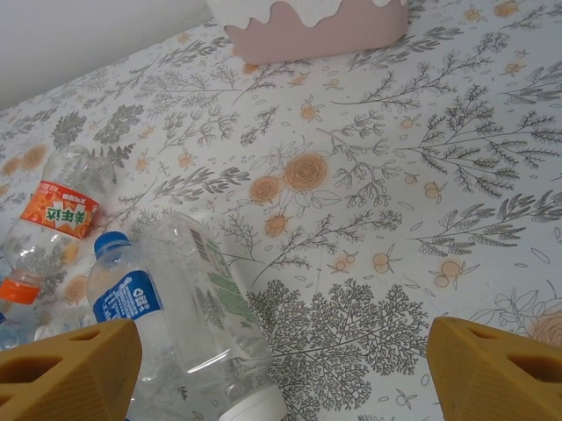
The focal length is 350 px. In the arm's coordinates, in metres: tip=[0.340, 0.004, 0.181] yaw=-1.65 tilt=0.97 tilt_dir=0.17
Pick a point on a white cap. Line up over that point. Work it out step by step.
White cap: at (264, 405)
Going straight down, the gripper lands at: (367, 363)
Error right in the image ≈ -0.056 m
Error up in the image ≈ -0.024 m
Image right, in the arm's axes = (cos(yaw), sin(yaw)) = (cos(-1.65), sin(-1.65)) = (-0.079, -0.997)
Image up, in the arm's axes = (-sin(yaw), cos(yaw)) = (0.997, -0.079)
Move = error right × image right + error up × image up = -0.056 × (-0.079, -0.997) + (-0.024) × (0.997, -0.079) = (-0.020, 0.058) m
Goal = tip + move = (0.340, 0.004) + (-0.020, 0.058) = (0.320, 0.062) m
Distance to move = √((-0.020)² + 0.058²) = 0.061 m
Lined up before the move (within 0.02 m)? 0.061 ≥ 0.02, so no
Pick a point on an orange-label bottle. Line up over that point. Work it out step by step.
Orange-label bottle: at (59, 208)
Going straight down, the gripper lands at: (367, 363)
Error right in the image ≈ -0.265 m
Error up in the image ≈ 0.138 m
Image right, in the arm's axes = (cos(yaw), sin(yaw)) = (cos(-1.65), sin(-1.65)) = (-0.079, -0.997)
Image up, in the arm's axes = (-sin(yaw), cos(yaw)) = (0.997, -0.079)
Move = error right × image right + error up × image up = -0.265 × (-0.079, -0.997) + 0.138 × (0.997, -0.079) = (0.159, 0.253) m
Goal = tip + move = (0.340, 0.004) + (0.159, 0.253) = (0.499, 0.257) m
Distance to move = √(0.159² + 0.253²) = 0.299 m
Lined up before the move (within 0.02 m)? 0.299 ≥ 0.02, so no
